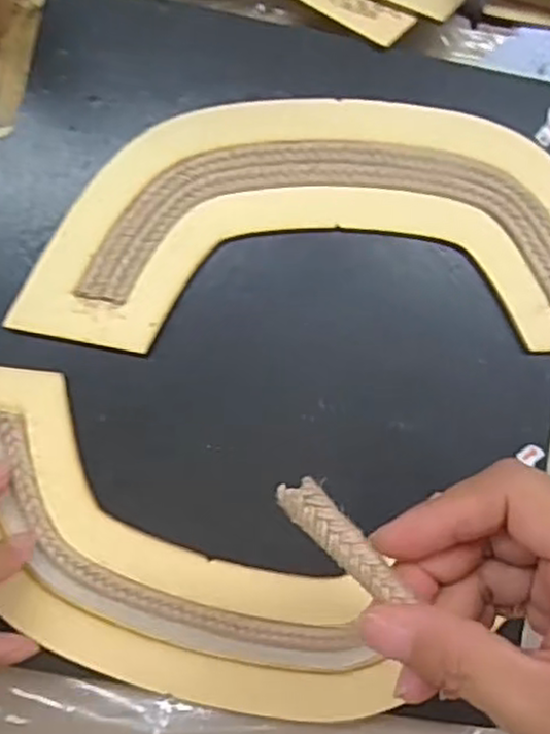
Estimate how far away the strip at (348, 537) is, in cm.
20.9
